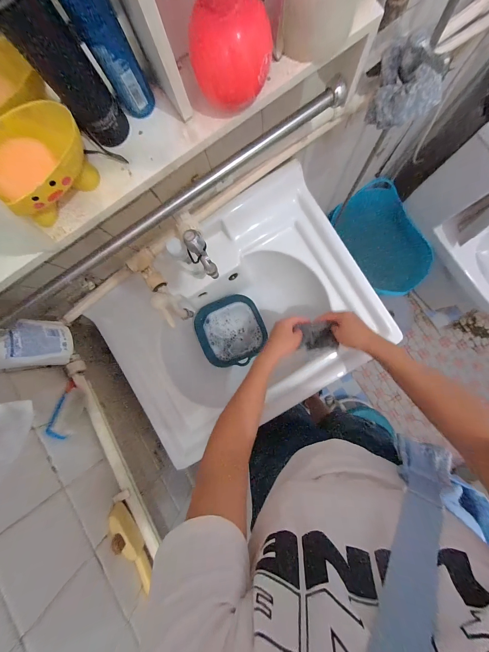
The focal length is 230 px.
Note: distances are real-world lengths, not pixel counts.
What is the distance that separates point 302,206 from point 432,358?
1.245m

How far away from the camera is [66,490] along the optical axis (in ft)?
1.280

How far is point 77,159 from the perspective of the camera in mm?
223

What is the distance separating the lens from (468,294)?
37.50 inches

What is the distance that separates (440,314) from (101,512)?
5.290 ft

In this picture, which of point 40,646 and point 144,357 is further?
point 144,357

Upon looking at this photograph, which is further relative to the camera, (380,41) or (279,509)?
(380,41)

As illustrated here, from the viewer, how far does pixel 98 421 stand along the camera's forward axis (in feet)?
1.568

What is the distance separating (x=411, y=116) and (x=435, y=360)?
4.315 feet

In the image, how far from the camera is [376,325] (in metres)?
0.528

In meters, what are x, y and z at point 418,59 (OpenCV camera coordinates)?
(0.230, -0.353, 0.307)

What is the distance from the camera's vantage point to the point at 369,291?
1.727 ft

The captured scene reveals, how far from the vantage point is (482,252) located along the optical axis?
1.036m

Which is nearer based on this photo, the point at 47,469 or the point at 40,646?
the point at 40,646

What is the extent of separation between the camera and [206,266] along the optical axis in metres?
0.404

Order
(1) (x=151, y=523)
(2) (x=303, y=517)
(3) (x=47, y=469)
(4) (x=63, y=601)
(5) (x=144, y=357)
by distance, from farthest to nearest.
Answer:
(5) (x=144, y=357)
(1) (x=151, y=523)
(3) (x=47, y=469)
(4) (x=63, y=601)
(2) (x=303, y=517)

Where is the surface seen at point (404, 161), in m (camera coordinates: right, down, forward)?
(0.605, -0.623, 0.876)

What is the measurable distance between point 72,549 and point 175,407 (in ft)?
0.909

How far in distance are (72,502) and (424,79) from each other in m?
0.837

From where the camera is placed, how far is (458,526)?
0.765 ft

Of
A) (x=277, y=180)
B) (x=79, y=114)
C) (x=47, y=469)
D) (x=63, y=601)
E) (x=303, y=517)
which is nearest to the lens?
(x=79, y=114)

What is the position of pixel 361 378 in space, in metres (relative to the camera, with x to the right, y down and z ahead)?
(0.636, 0.286, 1.266)

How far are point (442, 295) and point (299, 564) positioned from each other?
1.462 meters
